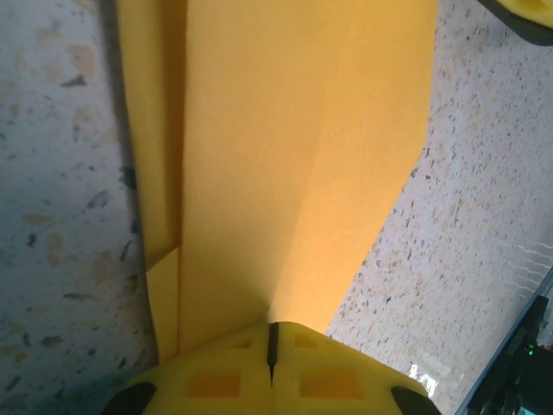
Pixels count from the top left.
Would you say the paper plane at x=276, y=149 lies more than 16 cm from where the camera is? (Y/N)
N
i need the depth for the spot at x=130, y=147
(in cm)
About 5.7 cm from the camera.
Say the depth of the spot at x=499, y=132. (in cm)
17.9 cm, roughly.
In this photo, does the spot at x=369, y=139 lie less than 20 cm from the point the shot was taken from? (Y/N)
Y
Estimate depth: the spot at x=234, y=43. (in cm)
I'd say 6.4 cm.
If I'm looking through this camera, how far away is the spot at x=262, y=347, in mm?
76 mm, roughly.
